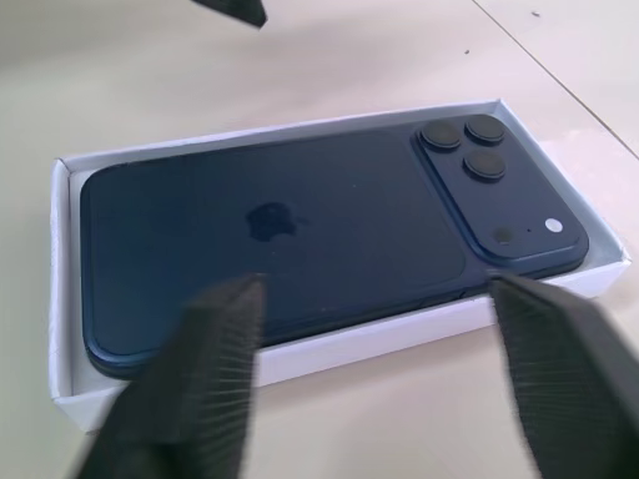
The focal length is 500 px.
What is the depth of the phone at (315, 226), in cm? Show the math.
Actual span ≈ 16.0 cm
Opposite edges: (81, 281), (542, 174)
Span in the image = √((542 − 81)² + (281 − 174)²) = 473 px
Depth = focal length × actual span / span in the image = 500 × 16.0 / 473 = 16.9 cm
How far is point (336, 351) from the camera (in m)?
0.14
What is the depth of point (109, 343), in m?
0.13
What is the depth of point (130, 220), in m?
0.16
